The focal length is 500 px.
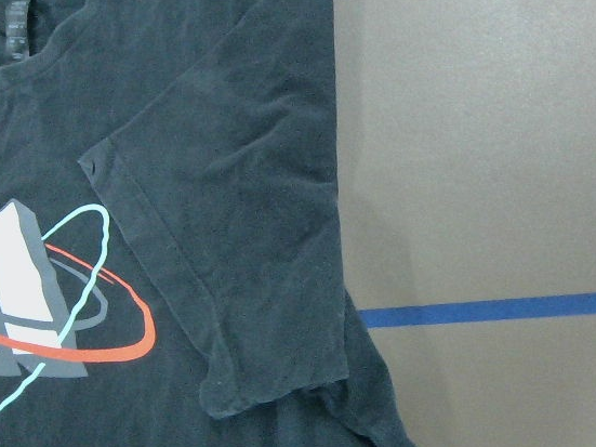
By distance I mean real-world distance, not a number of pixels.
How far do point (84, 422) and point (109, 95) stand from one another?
0.200m

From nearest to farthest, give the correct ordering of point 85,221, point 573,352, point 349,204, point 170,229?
point 573,352, point 349,204, point 170,229, point 85,221

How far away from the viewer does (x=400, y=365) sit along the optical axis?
0.832 feet

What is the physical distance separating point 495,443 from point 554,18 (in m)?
0.215

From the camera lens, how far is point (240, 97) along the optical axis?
285mm

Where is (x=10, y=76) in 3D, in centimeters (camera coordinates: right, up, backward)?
(-19.4, 10.0, -34.3)

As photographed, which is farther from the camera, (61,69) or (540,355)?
(61,69)

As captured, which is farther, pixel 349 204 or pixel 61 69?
pixel 61 69

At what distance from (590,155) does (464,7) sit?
103 millimetres

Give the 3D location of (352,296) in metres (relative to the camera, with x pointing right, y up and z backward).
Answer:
(0.029, -0.039, -0.265)

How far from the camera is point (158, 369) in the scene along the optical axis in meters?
0.287

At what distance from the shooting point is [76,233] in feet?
1.047

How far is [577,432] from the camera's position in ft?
0.748

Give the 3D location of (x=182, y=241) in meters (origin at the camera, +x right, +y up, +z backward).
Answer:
(-0.066, -0.010, -0.289)

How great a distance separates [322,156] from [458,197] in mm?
74

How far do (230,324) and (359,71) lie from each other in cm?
15.5

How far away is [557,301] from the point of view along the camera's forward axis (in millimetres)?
236

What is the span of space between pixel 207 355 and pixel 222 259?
52 millimetres

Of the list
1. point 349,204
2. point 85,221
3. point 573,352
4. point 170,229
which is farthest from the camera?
point 85,221

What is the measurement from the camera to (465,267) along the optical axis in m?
0.250

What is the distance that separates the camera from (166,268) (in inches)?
11.40

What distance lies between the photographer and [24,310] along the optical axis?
328 millimetres
